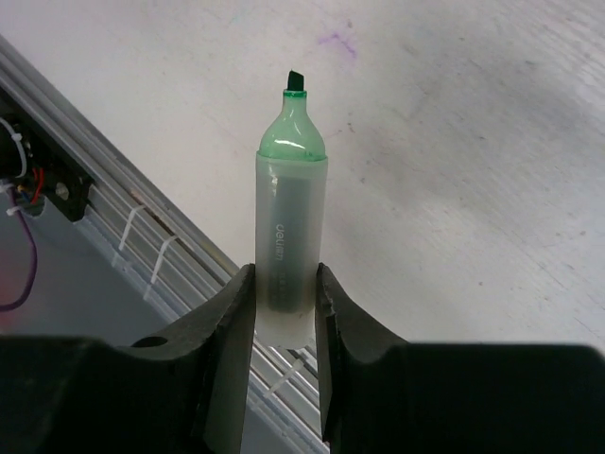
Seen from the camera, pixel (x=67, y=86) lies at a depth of 0.345 metres.
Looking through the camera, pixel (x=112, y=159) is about 0.356 metres away.
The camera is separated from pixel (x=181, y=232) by 0.346 metres.
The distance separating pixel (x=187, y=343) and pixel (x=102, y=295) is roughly 0.442 metres.
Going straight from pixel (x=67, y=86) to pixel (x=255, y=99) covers 0.214 metres.
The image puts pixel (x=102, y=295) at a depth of 0.452 metres.
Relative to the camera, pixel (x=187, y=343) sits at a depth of 0.074 metres.
